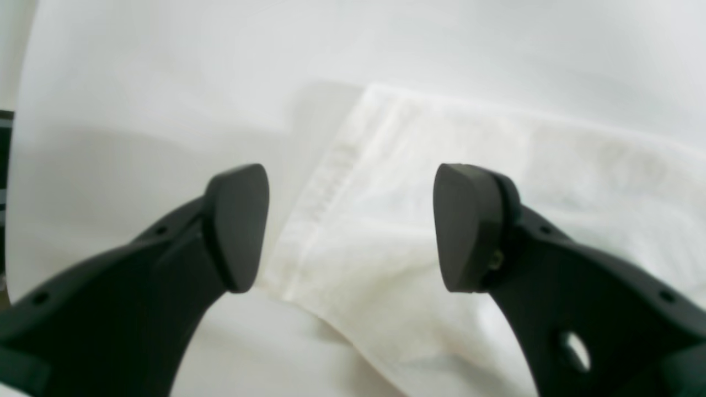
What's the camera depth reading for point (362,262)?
about 16.4 centimeters
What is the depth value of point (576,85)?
about 15.3 centimeters
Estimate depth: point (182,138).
about 17.2 centimeters
